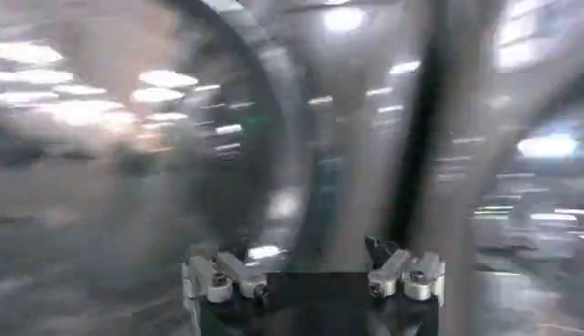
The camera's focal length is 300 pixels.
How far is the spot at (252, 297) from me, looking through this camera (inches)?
5.2
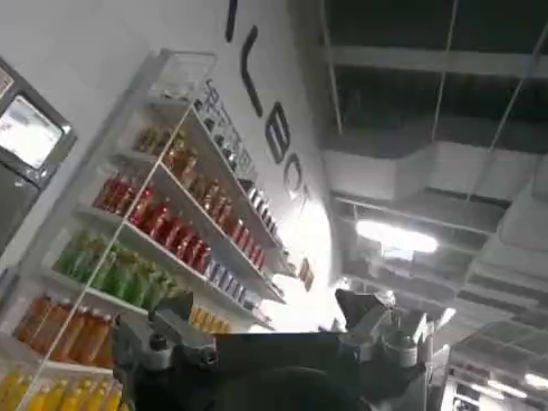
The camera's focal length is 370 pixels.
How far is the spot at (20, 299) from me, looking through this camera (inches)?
55.5
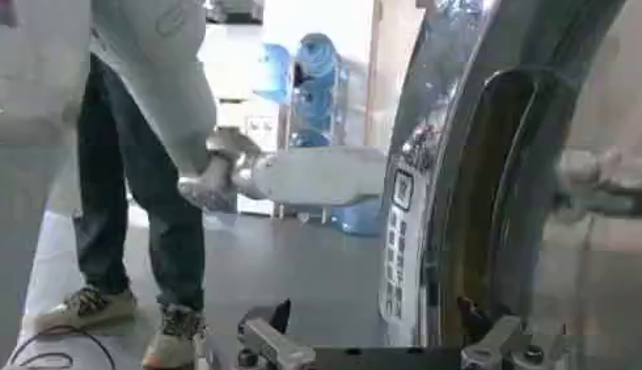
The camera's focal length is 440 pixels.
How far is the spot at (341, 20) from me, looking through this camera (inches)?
137.7
